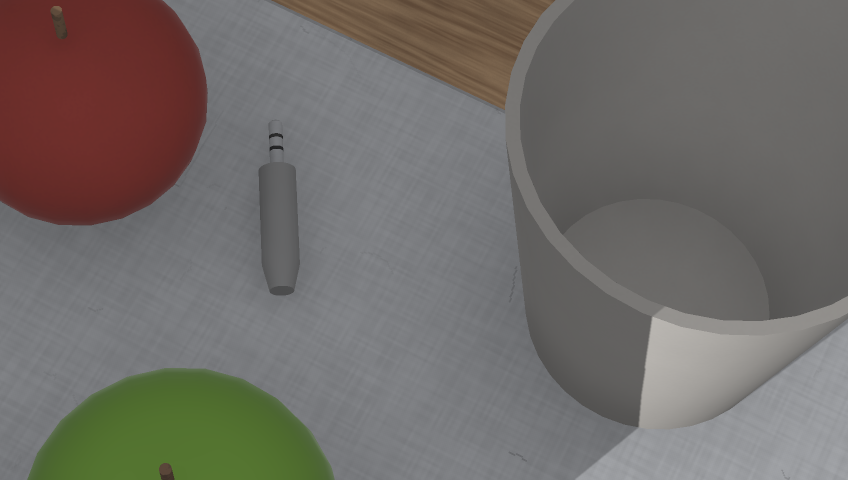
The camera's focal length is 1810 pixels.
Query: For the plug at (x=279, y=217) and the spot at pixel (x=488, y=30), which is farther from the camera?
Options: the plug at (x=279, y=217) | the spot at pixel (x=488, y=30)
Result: the spot at pixel (x=488, y=30)
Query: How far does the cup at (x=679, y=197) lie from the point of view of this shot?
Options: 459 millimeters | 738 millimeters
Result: 459 millimeters
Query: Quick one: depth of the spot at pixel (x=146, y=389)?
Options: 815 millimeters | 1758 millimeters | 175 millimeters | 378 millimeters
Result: 378 millimeters
